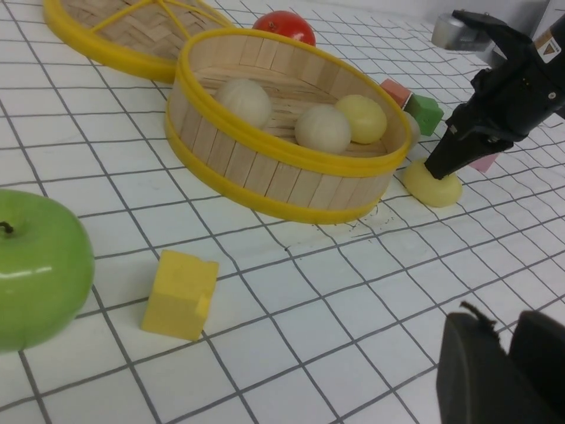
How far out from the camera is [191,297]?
294 mm

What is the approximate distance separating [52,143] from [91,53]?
14.6cm

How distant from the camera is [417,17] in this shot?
1.060m

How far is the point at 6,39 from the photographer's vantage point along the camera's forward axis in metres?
0.490

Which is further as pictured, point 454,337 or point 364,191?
point 364,191

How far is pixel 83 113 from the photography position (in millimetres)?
446

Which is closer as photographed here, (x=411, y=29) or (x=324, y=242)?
(x=324, y=242)

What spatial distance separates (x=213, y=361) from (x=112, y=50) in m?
0.335

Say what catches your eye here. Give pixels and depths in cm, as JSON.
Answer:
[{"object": "steamer basket", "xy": [288, 155], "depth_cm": 39.4}, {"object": "green cube", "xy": [424, 112], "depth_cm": 61.9}]

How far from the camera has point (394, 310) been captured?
394 millimetres

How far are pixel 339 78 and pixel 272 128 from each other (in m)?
0.115

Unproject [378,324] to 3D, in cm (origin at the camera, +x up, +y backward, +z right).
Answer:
(-8.0, -37.6, 6.8)

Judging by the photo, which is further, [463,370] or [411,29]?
[411,29]

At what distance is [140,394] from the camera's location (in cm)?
27.8

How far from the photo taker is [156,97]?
1.655ft

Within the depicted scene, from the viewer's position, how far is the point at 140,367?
0.290 m

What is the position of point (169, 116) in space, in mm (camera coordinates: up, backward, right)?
(82, -459, -97)

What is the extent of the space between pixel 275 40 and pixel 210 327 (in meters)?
0.321
